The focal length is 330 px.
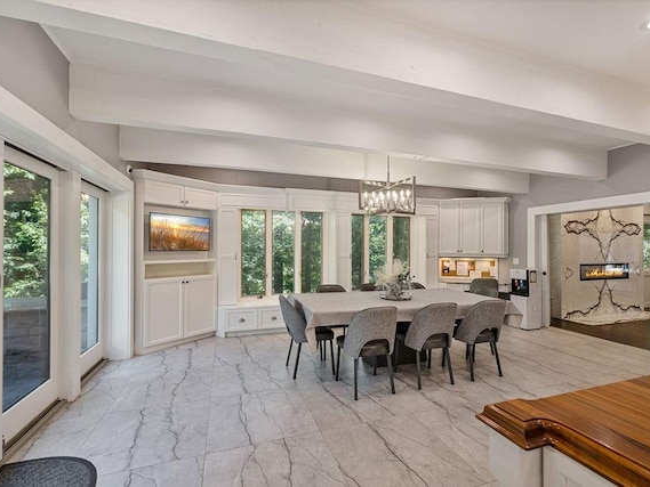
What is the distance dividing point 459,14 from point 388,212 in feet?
8.05

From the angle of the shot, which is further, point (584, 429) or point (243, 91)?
point (243, 91)

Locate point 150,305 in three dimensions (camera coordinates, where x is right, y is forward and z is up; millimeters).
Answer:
(-2359, 4545, -835)

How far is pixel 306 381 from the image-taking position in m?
3.61

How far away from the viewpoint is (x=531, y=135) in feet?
14.7

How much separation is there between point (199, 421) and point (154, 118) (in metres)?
2.66

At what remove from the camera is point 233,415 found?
287cm

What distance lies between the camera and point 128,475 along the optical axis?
2149mm

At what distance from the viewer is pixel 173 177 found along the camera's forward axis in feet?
15.6

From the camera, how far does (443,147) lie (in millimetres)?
4081

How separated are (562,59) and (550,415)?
281cm

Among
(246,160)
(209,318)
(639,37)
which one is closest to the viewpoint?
(639,37)

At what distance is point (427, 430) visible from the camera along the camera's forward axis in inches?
103

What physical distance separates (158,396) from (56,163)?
230cm

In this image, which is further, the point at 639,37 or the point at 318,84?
the point at 318,84

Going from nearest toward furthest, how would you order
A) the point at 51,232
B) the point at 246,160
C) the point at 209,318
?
the point at 51,232 → the point at 246,160 → the point at 209,318

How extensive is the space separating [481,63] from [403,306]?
7.99ft

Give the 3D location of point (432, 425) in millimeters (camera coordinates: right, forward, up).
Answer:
(877, 2688, -1488)

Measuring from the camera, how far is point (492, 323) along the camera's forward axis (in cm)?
364

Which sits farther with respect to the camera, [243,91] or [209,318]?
[209,318]

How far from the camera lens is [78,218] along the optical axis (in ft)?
10.4

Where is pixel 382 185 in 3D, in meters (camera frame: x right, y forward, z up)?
(0.75, 4.31, 0.76)

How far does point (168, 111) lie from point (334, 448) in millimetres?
3125
